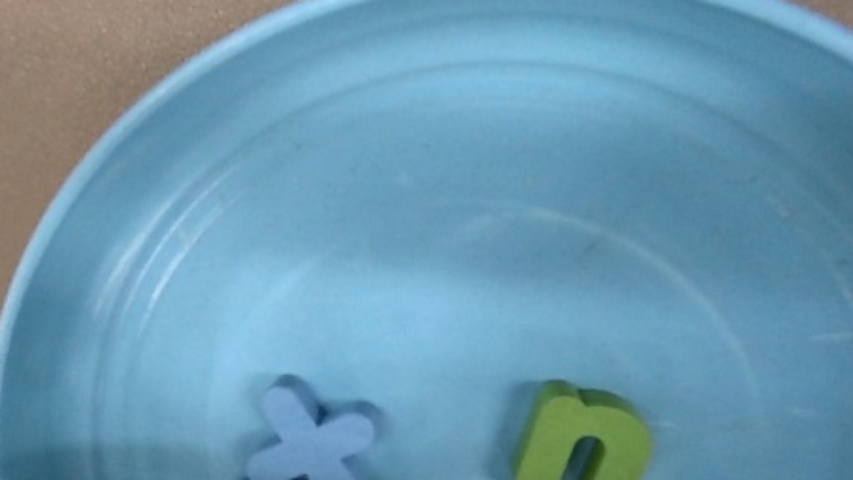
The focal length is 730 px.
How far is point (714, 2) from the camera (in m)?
0.103
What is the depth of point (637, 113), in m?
0.127
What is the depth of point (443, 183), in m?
0.139
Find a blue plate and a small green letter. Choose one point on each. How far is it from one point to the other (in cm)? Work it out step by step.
Blue plate: at (445, 189), depth ≈ 14.0 cm
Small green letter: at (569, 415), depth ≈ 14.1 cm
Offset in the image plane ≈ 5.0 cm
Depth offset = 14.1 − 14.0 = 0.1 cm
Total distance = √(offset in the image plane² + depth offset²) = √(5.0² + 0.1²) = 5.0 cm
